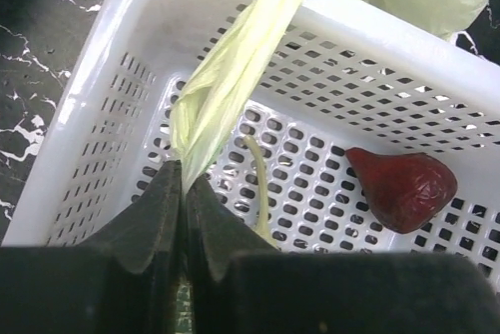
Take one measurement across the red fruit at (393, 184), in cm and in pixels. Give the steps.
Actual span ≈ 4.8 cm
Edge pixels: (366, 197), (442, 163)
Apparent span = √((442 - 366)² + (197 - 163)²) = 83 px
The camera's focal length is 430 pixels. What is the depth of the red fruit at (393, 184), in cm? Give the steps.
Depth = focal length × actual span / apparent span = 430 × 4.8 / 83 = 24.9 cm
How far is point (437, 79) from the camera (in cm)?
18.6
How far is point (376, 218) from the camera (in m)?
0.27
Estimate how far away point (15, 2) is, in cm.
25.8
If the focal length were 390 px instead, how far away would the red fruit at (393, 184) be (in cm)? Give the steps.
Depth = focal length × actual span / apparent span = 390 × 4.8 / 83 = 22.6 cm
